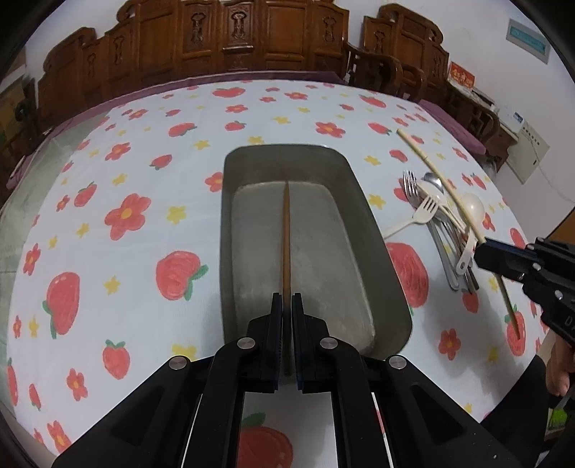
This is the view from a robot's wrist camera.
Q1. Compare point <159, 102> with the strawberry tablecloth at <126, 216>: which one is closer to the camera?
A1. The strawberry tablecloth at <126, 216>

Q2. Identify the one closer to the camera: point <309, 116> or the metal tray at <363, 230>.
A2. The metal tray at <363, 230>

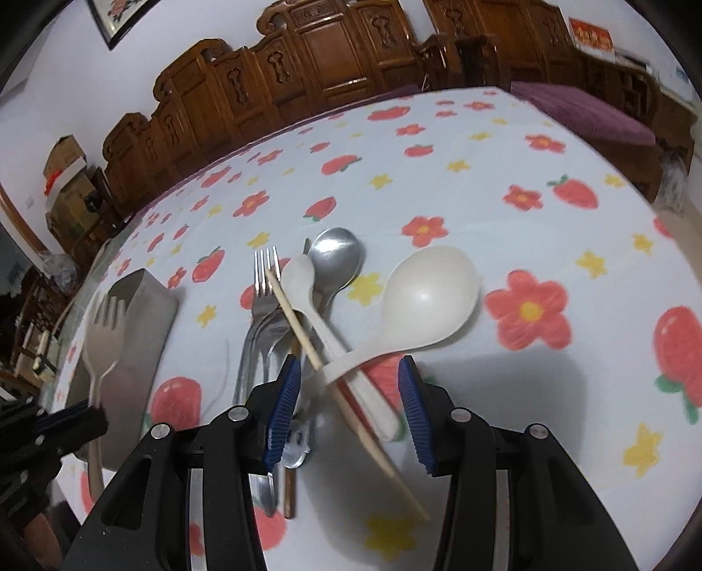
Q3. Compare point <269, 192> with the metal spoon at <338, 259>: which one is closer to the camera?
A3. The metal spoon at <338, 259>

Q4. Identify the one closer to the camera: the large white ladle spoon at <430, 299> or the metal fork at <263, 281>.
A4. The large white ladle spoon

